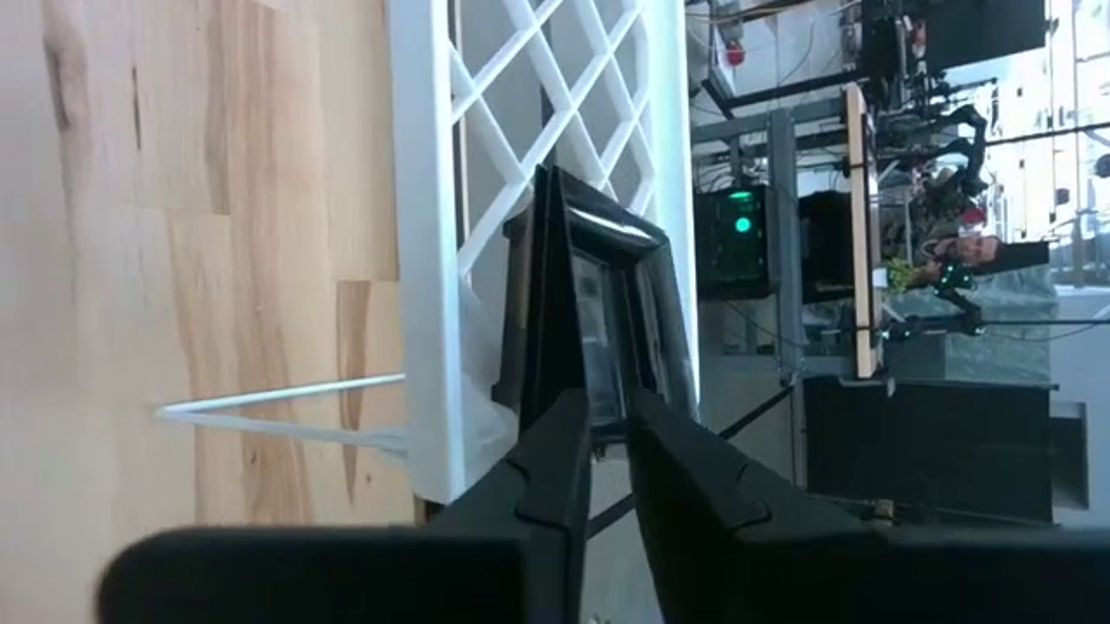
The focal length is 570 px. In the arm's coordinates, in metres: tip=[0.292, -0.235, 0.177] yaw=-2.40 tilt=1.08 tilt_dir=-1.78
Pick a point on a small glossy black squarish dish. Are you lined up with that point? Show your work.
Small glossy black squarish dish: pixel (587, 321)
Where the gripper would land if it went straight down: (496, 411)
Offset right in the image ≈ 0.016 m
Offset up in the image ≈ 0.021 m
Image right, in the arm's axes = (cos(yaw), sin(yaw)) = (cos(-2.40), sin(-2.40)) = (-0.737, -0.675)
Image up, in the arm's axes = (-sin(yaw), cos(yaw)) = (0.675, -0.737)
Move = offset right × image right + offset up × image up = 0.016 × (-0.737, -0.675) + 0.021 × (0.675, -0.737) = (0.002, -0.026) m
Target = tip + move = (0.292, -0.235) + (0.002, -0.026) = (0.294, -0.261) m
Distance to move = √(0.002² + (-0.026)²) = 0.026 m
Lined up (within 0.02 m)? 0.026 ≥ 0.02, so no
